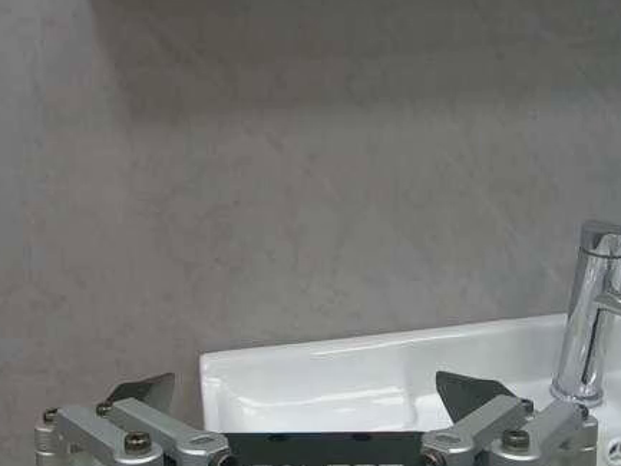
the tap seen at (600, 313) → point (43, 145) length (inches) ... 22.2
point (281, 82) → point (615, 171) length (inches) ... 15.0
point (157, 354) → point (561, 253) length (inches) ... 18.0
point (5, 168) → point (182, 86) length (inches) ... 7.2
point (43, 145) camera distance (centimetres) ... 51.7
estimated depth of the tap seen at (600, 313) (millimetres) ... 573
